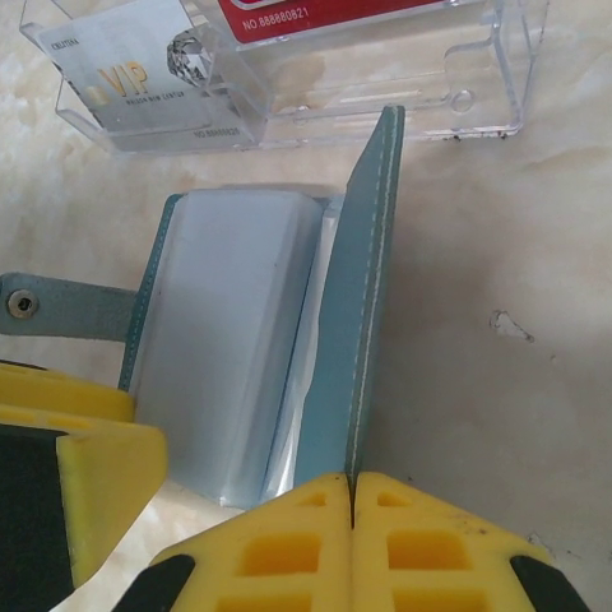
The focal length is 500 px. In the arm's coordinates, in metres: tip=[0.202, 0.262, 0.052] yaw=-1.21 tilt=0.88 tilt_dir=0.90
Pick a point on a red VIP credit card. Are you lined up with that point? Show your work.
Red VIP credit card: pixel (256, 19)
Spot straight below the gripper: (442, 486)
Error right in the image ≈ -0.042 m
Error up in the image ≈ 0.143 m
Image right, in the arm's axes = (cos(yaw), sin(yaw)) = (cos(-1.21), sin(-1.21)) = (0.353, -0.936)
Image up, in the arm's axes = (-sin(yaw), cos(yaw)) = (0.936, 0.353)
Move = error right × image right + error up × image up = -0.042 × (0.353, -0.936) + 0.143 × (0.936, 0.353) = (0.119, 0.090) m
Goal = tip + move = (0.202, 0.262) + (0.119, 0.090) = (0.321, 0.352) m
Length of the move = √(0.119² + 0.090²) = 0.149 m
Lined up (within 0.02 m)? 0.149 ≥ 0.02, so no
